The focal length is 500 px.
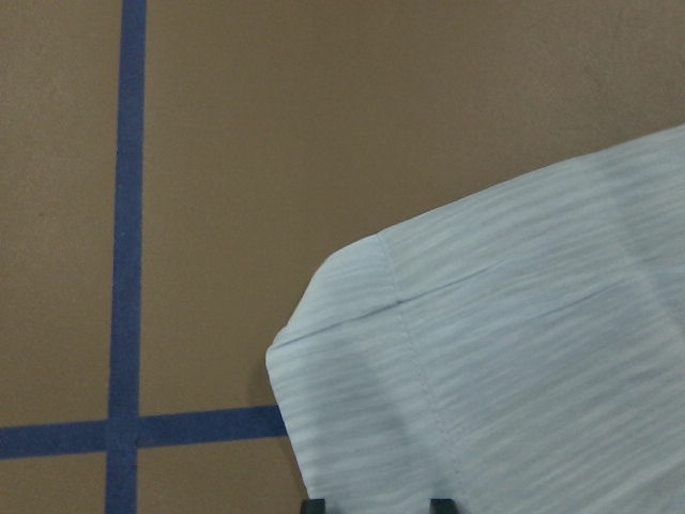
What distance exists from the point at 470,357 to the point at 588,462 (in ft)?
0.158

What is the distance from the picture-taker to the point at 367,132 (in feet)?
0.620

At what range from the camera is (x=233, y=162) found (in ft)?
0.607

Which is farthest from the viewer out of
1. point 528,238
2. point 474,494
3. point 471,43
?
point 471,43

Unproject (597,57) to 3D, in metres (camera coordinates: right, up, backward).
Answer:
(0.102, 0.081, -0.199)

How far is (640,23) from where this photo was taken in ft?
0.668

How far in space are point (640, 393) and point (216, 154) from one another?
0.169 metres

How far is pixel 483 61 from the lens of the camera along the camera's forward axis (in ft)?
0.649

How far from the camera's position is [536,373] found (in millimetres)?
164

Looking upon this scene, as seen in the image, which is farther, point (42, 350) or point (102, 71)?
point (102, 71)

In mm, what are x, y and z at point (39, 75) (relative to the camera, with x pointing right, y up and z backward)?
(-119, 72, -194)

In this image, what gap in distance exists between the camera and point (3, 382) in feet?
0.536

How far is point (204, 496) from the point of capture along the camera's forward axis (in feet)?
0.511

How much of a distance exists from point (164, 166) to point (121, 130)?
23mm

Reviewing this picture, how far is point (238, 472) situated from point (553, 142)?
0.162 meters

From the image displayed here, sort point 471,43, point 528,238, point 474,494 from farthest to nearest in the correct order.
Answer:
point 471,43, point 528,238, point 474,494

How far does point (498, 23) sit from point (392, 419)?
16.1 centimetres

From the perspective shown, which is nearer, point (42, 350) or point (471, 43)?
point (42, 350)

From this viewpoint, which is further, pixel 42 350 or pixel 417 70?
pixel 417 70

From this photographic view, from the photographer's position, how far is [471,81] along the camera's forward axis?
19.5 cm

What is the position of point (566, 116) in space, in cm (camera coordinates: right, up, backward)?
(8.6, 5.6, -19.2)

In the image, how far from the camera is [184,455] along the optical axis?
0.520 ft

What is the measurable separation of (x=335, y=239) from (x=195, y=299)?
0.053 meters
